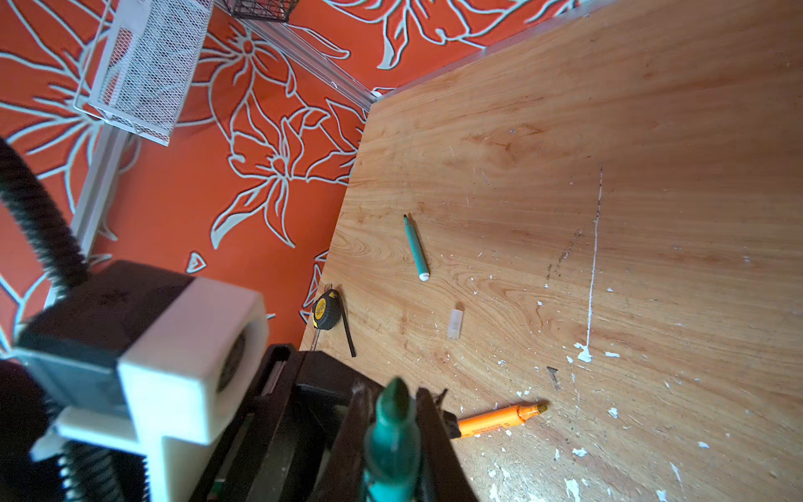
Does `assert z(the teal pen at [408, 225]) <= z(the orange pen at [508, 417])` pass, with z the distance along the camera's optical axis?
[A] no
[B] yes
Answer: [A] no
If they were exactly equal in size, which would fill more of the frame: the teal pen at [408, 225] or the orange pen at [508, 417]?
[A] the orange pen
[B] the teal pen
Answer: [A] the orange pen
